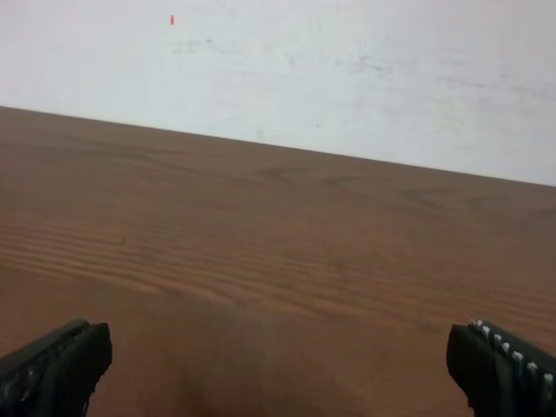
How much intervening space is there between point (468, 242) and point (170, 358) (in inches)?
14.00

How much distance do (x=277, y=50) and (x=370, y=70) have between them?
0.138 metres

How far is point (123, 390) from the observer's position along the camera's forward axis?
0.812 ft

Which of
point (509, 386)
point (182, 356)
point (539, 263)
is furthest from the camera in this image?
point (539, 263)

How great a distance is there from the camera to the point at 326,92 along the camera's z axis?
566 millimetres

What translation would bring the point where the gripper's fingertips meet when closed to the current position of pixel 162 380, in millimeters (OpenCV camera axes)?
(-79, 84, 162)

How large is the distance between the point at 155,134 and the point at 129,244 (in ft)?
0.910

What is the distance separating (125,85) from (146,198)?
24.6 centimetres

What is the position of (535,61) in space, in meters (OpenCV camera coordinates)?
(0.364, -0.207, 0.523)

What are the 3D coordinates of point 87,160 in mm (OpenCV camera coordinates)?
(-254, -64, 503)

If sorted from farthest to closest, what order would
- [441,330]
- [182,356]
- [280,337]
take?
[441,330] > [280,337] > [182,356]

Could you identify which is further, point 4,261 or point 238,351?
point 4,261

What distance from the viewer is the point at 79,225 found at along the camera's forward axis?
0.386 m

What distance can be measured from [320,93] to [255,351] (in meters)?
0.408

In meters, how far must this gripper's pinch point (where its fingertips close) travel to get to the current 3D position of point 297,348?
0.211

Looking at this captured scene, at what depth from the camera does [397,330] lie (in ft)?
1.045

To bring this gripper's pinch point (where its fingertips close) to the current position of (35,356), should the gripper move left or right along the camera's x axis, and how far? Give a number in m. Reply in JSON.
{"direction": "left", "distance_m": 0.045}

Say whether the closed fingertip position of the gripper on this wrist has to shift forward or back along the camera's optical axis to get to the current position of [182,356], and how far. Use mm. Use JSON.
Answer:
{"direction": "forward", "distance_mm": 180}

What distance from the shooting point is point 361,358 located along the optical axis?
0.291 meters

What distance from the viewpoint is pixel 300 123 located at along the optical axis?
594mm

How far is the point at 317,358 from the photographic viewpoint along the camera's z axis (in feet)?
0.938

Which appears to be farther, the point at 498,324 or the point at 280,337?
the point at 498,324

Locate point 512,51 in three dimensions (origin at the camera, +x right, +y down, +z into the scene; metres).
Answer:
(0.329, -0.220, 0.519)

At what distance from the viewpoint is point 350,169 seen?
575 millimetres

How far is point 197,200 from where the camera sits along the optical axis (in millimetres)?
453

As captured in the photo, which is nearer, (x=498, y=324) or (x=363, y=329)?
(x=363, y=329)
